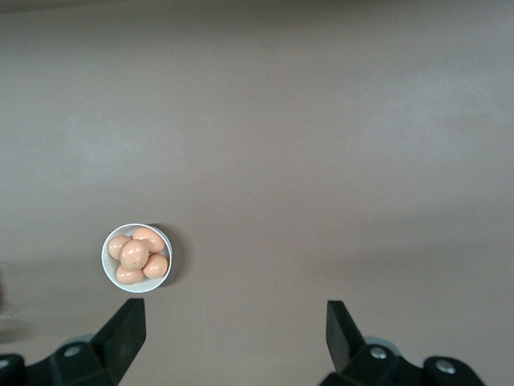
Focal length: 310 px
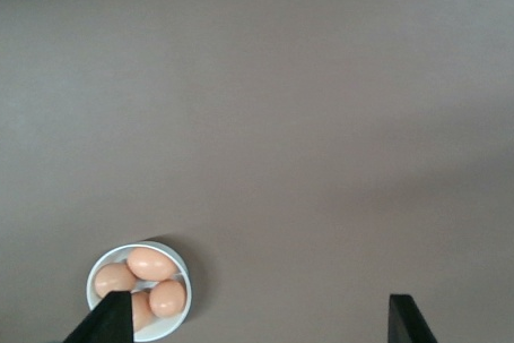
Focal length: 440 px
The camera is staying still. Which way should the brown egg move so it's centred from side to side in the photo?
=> right
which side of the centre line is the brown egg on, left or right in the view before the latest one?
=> left
